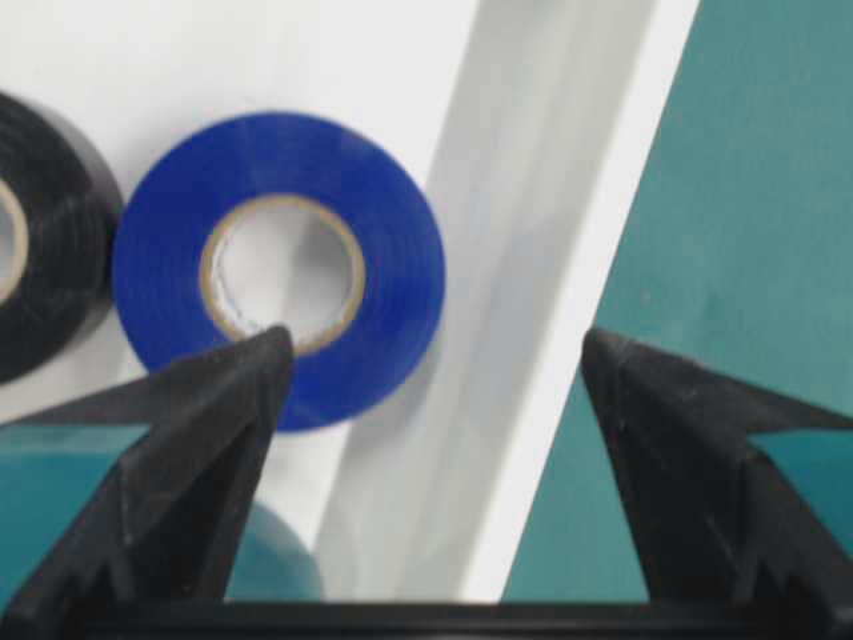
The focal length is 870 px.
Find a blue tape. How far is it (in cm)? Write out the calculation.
Pixel: (401, 280)
Endpoints: (134, 195), (432, 335)
Span in the image = sqrt((432 - 134)^2 + (335 - 195)^2) = 329 px
Physical span: about 7.4 cm
Depth = focal length * physical span / span in the image = 870 * 7.4 / 329 = 19.6 cm
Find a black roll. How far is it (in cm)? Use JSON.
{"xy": [53, 267], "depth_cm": 19.1}
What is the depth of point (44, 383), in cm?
21.3
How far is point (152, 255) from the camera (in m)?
0.192
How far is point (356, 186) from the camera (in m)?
0.197
